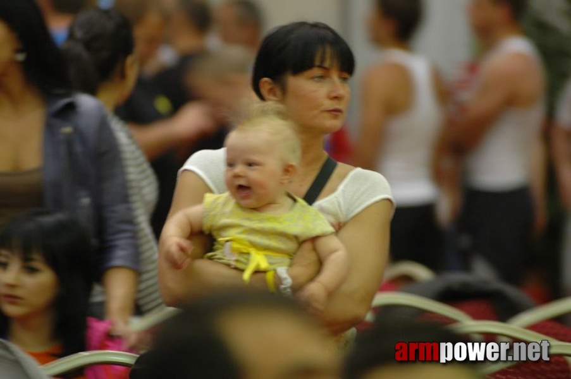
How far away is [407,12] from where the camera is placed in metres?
11.4

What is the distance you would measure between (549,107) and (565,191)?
6.23 ft

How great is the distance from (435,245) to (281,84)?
580 cm

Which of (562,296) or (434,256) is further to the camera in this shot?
(562,296)

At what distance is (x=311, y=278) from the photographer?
543cm

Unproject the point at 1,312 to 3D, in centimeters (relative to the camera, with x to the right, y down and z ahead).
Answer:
(-80, 35, 658)

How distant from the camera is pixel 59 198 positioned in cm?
712

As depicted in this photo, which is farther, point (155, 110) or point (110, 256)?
point (155, 110)

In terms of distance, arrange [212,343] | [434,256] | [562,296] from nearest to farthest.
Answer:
[212,343] → [434,256] → [562,296]

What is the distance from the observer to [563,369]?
6555 millimetres

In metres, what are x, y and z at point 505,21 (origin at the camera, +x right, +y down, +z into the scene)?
(1.09, -0.83, 11.56)

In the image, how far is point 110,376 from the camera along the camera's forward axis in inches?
239

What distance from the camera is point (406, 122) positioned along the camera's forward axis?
442 inches

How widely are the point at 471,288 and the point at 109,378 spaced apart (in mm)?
2357

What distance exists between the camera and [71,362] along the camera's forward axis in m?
5.89

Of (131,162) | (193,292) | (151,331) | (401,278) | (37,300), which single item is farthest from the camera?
(401,278)

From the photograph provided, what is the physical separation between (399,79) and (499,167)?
771mm

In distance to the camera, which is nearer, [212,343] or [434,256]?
[212,343]

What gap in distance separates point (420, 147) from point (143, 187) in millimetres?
3670

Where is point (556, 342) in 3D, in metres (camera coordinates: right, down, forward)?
(0.73, 0.41, 6.28)

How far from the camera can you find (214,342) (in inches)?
124

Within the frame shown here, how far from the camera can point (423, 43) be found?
16.7 m

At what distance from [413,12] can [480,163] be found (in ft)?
2.74
